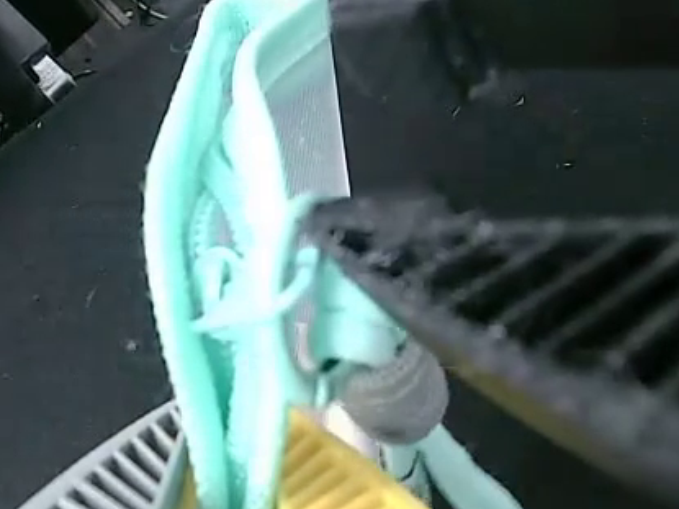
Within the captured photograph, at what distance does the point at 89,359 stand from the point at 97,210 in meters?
0.08

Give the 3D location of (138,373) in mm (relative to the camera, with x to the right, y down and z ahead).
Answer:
(-88, 52, 316)

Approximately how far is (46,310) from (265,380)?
275mm

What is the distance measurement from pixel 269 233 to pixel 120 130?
30.4 centimetres

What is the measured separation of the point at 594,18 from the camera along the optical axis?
7.5 cm

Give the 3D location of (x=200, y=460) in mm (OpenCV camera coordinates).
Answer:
(-19, 28, 98)

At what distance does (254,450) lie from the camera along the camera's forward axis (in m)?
0.10

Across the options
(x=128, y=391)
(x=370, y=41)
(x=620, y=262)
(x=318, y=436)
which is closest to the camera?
(x=620, y=262)

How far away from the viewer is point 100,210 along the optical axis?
1.181ft

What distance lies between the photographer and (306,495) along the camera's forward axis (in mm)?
97

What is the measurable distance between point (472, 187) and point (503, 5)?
0.781 ft

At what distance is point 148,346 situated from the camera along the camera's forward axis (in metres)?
0.32

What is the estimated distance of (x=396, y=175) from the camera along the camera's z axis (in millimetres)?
320

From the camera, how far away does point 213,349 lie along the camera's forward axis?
0.328 ft

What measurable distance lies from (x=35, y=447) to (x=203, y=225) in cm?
25.8

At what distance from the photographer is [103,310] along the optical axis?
0.34 m

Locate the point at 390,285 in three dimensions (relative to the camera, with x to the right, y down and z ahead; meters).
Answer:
(0.004, 0.003, 0.062)

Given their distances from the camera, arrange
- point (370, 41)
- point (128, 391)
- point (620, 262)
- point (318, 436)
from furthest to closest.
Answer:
point (128, 391)
point (318, 436)
point (370, 41)
point (620, 262)

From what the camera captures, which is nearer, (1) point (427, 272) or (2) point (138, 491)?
(1) point (427, 272)

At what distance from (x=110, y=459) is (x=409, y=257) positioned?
0.194 ft

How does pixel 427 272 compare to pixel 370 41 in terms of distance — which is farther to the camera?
pixel 370 41

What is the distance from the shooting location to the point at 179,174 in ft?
0.31

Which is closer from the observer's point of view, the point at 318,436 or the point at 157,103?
the point at 318,436
